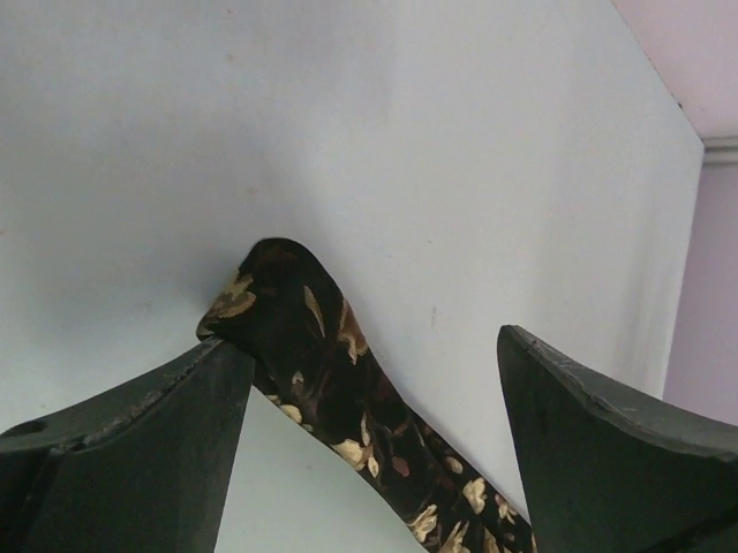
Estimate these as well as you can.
Is it the spot at column 76, row 433 or the spot at column 333, row 118 that's farther from the camera?
The spot at column 333, row 118.
Is the spot at column 35, row 232 in front of the spot at column 609, row 315, as seen from the camera? Write 1 for yes and 0 for no.
1
What distance is the spot at column 616, row 264 from the camera at?
Approximately 16.2 inches.
Camera-to-spot at column 168, row 166 range?
Approximately 5.7 inches.
what is distance of the spot at column 671, row 42 to the camera
Approximately 15.9 inches.
Can you estimate how far the spot at column 616, row 264 is from the spot at column 35, row 232?
Approximately 16.1 inches.
